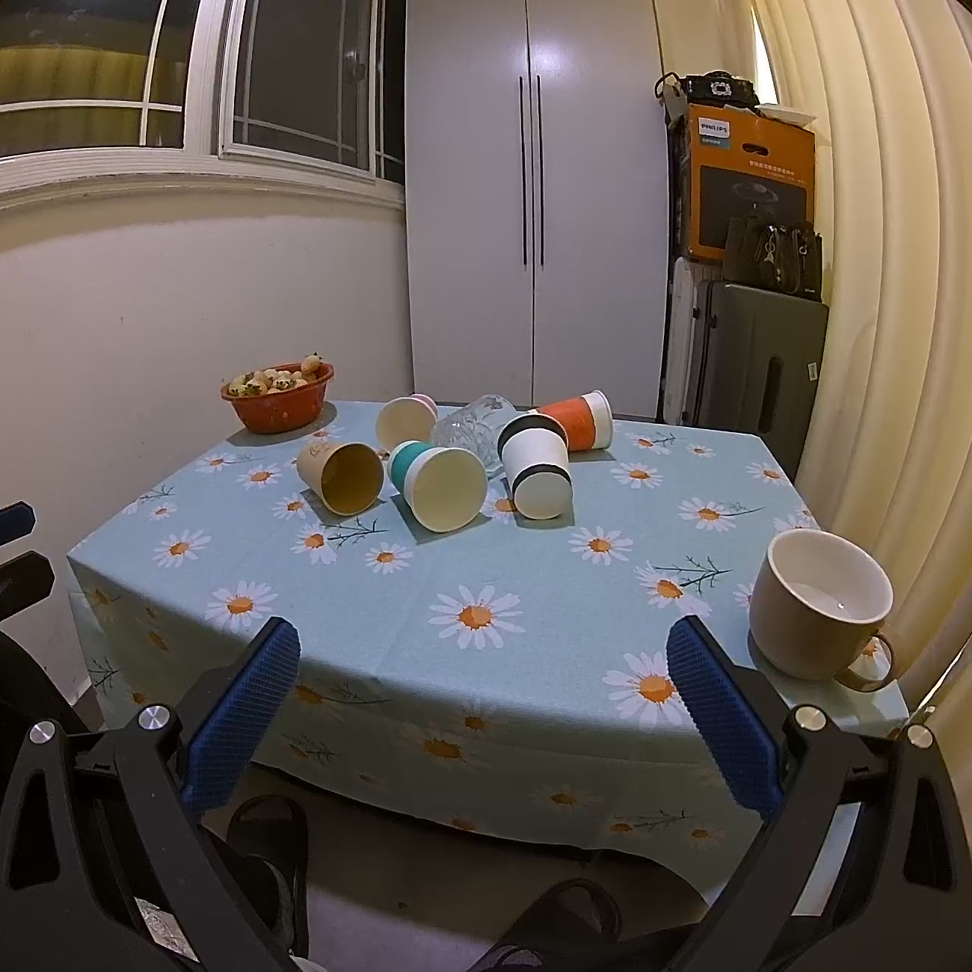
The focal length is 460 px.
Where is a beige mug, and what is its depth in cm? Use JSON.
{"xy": [819, 595], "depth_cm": 27.2}
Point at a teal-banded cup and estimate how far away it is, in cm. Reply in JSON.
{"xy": [441, 484], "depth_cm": 39.4}
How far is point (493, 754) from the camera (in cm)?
27.1
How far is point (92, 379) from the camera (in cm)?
57.3
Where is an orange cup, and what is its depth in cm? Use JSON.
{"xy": [587, 416], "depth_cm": 51.7}
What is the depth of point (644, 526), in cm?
41.1
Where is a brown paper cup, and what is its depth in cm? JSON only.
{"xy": [342, 474], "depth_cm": 44.6}
